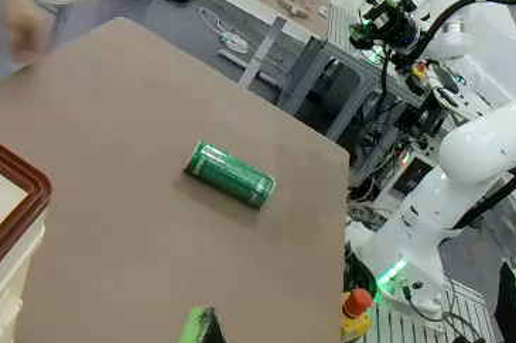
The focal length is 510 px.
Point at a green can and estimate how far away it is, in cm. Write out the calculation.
Pixel: (229, 174)
Opposite edges: (192, 156), (269, 195)
Size in the image = sqrt((269 - 192)^2 + (195 - 156)^2) = 86 px
Real size: about 12.8 cm
Depth = focal length * real size / size in the image = 510 * 12.8 / 86 = 75.9 cm
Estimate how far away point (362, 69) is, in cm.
238.3
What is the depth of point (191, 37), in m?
3.348
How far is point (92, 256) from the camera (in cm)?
51.6
